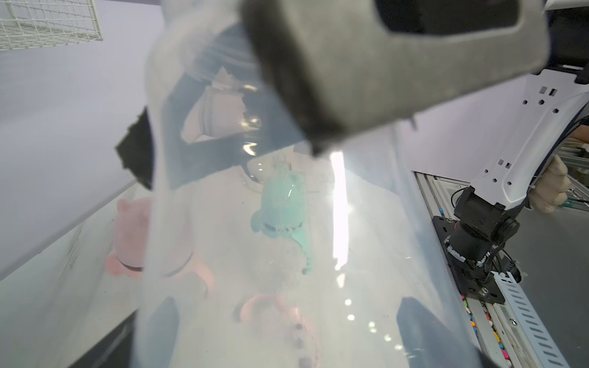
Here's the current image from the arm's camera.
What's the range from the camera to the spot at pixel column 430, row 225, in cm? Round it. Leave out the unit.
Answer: 57
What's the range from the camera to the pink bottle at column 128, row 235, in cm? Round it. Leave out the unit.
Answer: 24
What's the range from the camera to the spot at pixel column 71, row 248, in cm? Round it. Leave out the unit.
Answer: 41
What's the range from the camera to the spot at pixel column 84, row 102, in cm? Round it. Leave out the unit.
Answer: 45
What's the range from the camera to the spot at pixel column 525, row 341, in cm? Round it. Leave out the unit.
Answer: 39
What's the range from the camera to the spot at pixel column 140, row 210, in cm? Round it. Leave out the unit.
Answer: 25
